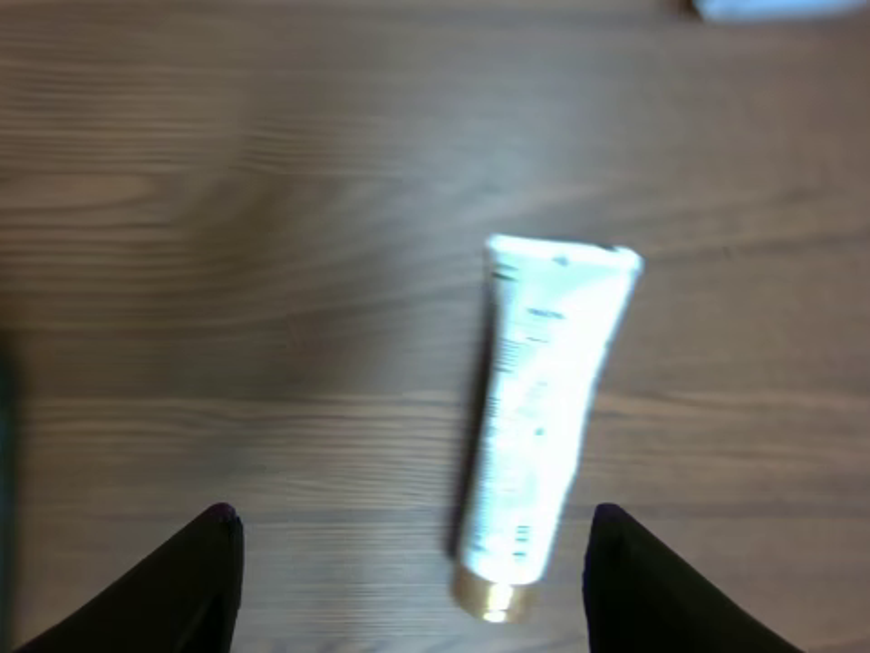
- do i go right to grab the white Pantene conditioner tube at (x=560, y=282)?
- yes
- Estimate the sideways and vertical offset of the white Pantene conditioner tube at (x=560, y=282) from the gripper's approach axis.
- right 8 cm, down 4 cm
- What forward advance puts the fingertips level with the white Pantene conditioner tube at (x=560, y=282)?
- 22 cm
